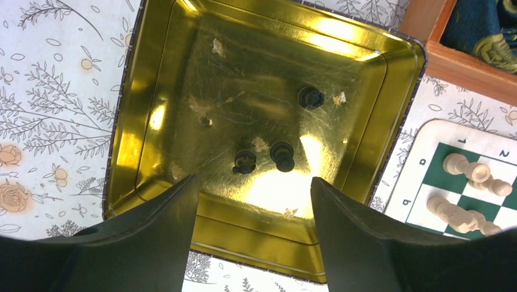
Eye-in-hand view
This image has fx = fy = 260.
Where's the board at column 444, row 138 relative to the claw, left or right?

Right

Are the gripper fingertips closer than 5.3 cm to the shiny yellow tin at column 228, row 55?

No

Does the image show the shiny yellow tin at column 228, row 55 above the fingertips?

Yes

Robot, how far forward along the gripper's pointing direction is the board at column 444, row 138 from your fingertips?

6 cm

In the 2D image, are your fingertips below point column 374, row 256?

No

